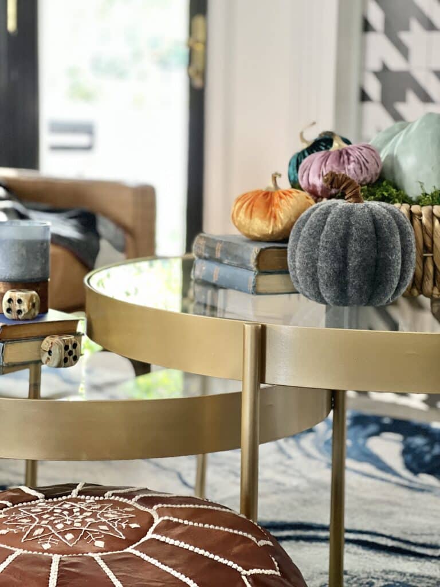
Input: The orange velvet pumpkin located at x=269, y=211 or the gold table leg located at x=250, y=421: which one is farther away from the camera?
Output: The orange velvet pumpkin.
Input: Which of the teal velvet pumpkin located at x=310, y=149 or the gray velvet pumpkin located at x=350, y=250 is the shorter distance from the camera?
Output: The gray velvet pumpkin.
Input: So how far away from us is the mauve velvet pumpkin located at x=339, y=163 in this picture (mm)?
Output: 1787 millimeters.
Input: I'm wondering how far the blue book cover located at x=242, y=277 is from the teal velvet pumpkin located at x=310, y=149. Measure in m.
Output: 0.283 meters.
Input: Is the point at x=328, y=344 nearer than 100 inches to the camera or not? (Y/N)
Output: Y.
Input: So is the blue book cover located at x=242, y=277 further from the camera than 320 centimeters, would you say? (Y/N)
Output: N.
